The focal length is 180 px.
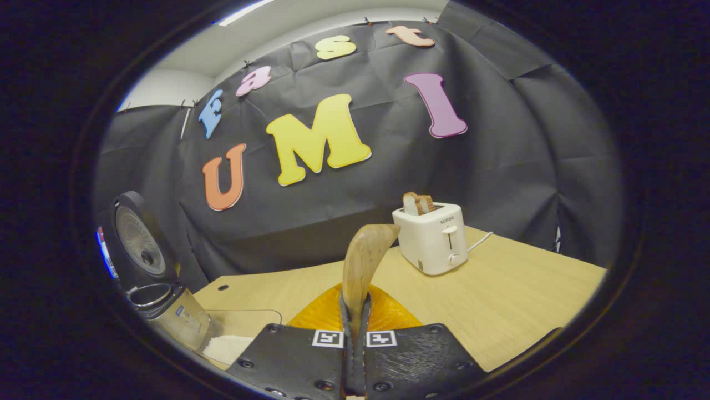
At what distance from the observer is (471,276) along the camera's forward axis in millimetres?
318

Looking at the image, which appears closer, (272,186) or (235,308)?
(235,308)

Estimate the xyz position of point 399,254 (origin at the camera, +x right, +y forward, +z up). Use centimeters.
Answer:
(14.2, 57.5, -19.4)

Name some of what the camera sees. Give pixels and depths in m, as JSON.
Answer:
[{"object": "white toaster", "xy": [435, 236], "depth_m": 0.366}, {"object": "wooden spoon", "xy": [363, 261], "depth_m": 0.105}]

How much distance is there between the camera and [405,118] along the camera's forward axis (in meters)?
0.526

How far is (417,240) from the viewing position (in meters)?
0.402

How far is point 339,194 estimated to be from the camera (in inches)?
23.45

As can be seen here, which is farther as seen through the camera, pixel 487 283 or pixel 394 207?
pixel 394 207

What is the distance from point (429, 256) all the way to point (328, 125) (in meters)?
0.568

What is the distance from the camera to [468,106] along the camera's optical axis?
48.2 centimetres

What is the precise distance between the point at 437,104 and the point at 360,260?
2.143ft

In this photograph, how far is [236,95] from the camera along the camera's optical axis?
0.621 metres

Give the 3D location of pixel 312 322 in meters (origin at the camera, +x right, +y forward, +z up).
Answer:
(-0.025, 0.077, -0.075)

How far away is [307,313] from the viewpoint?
0.087 meters

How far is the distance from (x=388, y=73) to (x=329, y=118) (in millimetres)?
332

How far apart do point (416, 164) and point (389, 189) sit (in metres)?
0.135

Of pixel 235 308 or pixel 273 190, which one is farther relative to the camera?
pixel 273 190

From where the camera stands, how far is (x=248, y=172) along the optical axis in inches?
25.11
